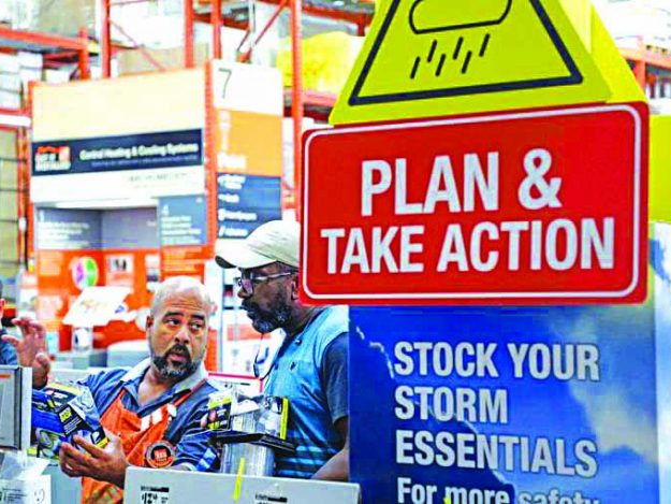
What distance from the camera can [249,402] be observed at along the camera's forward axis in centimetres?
289

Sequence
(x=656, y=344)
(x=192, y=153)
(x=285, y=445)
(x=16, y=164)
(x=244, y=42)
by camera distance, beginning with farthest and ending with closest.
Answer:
(x=16, y=164) > (x=244, y=42) > (x=192, y=153) > (x=285, y=445) > (x=656, y=344)

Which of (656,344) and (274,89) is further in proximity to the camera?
(274,89)

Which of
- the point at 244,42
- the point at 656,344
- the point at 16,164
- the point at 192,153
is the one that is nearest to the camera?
the point at 656,344

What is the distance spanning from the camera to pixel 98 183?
10.4m

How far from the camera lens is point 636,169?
185 cm

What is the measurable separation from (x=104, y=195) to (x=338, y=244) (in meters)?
8.44

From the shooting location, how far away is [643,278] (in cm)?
183

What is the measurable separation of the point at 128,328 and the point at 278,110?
7.07 feet

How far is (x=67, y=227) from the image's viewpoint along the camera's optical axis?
11042 millimetres

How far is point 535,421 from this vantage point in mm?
1948

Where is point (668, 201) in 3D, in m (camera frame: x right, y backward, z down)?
(0.52, -2.18, -0.08)

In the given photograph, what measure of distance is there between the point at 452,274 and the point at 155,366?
2.25 metres

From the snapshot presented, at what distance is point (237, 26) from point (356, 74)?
10.9 m

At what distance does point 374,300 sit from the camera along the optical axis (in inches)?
81.6

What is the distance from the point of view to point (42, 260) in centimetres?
1105

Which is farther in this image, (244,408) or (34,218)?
(34,218)

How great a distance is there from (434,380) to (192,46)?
32.2 ft

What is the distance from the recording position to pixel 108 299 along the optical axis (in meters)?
10.7

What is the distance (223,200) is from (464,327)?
311 inches

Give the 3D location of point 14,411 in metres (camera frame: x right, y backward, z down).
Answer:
(-0.73, -3.13, 0.36)

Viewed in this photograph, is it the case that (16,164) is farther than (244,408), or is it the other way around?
(16,164)

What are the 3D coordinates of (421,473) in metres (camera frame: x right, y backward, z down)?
(0.13, -2.05, 0.33)
